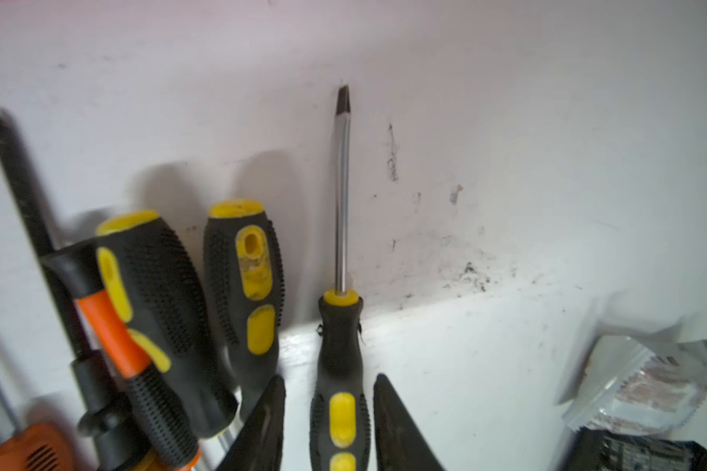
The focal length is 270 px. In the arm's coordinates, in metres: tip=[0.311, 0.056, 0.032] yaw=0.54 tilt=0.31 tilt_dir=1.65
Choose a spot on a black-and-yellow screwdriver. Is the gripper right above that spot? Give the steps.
Black-and-yellow screwdriver: at (340, 351)
Where the gripper would land: (327, 388)
Gap right in the picture ≈ 0.005 m
Gap up in the picture ≈ 0.013 m
Picture right, in the arm's axes = (cos(yaw), sin(yaw)) = (cos(0.54), sin(0.54)) = (0.858, 0.514)
Picture up, in the arm's axes = (-sin(yaw), cos(yaw)) = (-0.514, 0.858)
Move = gap right · picture right + gap up · picture up = 0.005 · (0.858, 0.514) + 0.013 · (-0.514, 0.858) = (-0.002, 0.014) m
New position = tip + move = (0.311, 0.056) + (-0.002, 0.014) = (0.309, 0.070) m
Length of the move = √((-0.002)² + 0.014²) = 0.014 m
Lined up (within 0.02 m)? 0.014 < 0.02, so yes
